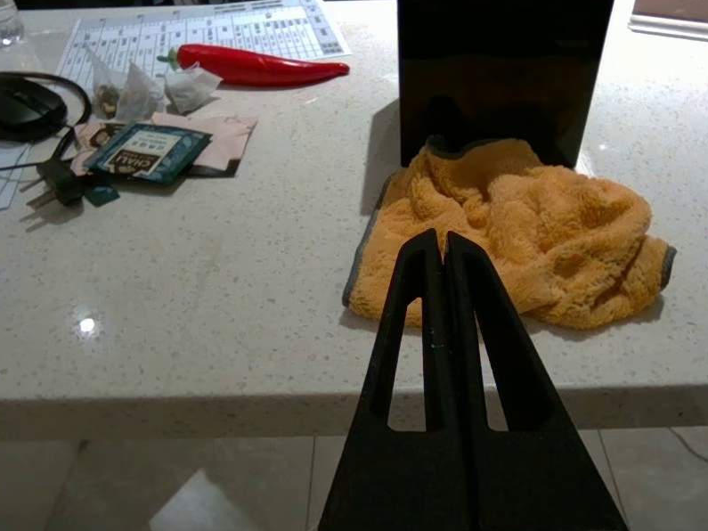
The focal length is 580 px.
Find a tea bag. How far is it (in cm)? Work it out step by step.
Location: (191, 87)
Edges: (168, 98), (215, 75)
Size in the image = sqrt((215 - 168)**2 + (98 - 75)**2) = 52 px
True size ~ 4.9 cm
Distance = focal length * true size / size in the image = 580 * 4.9 / 52 = 54.7 cm
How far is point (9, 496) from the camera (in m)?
1.042
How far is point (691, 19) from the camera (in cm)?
63.6
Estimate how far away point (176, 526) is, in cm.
113.8
